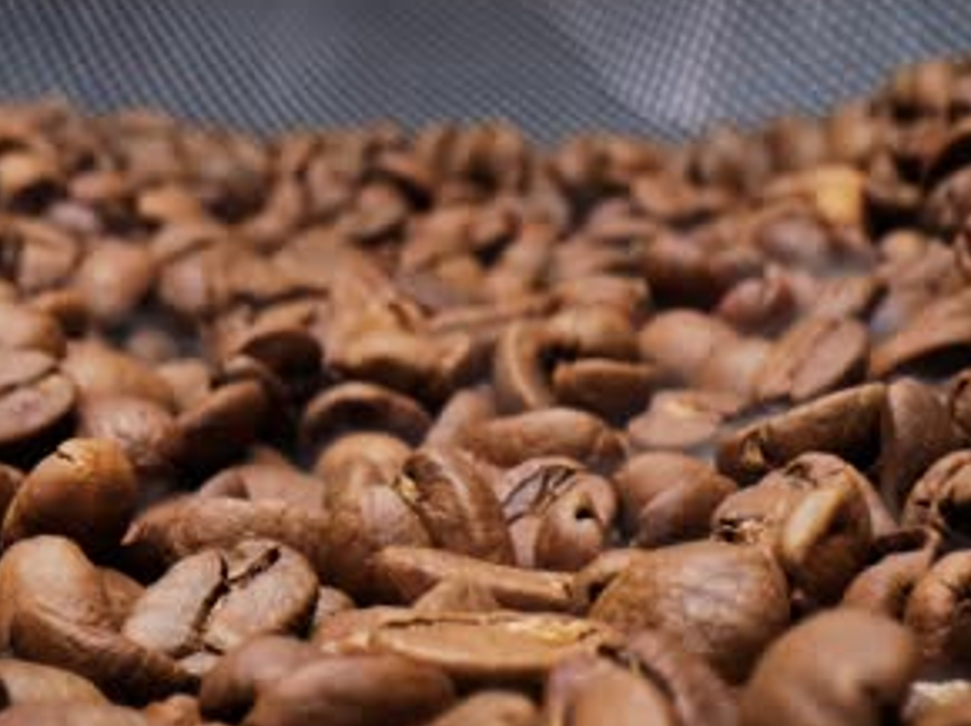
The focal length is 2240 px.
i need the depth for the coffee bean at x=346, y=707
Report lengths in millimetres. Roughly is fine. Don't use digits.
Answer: Eighty-seven millimetres.
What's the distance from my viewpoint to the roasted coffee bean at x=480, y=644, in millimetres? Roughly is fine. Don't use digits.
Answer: Ninety-one millimetres.
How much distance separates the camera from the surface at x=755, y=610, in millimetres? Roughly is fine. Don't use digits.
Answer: Ninety-four millimetres.
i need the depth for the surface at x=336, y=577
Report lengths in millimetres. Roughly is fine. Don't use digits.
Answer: One hundred ten millimetres.
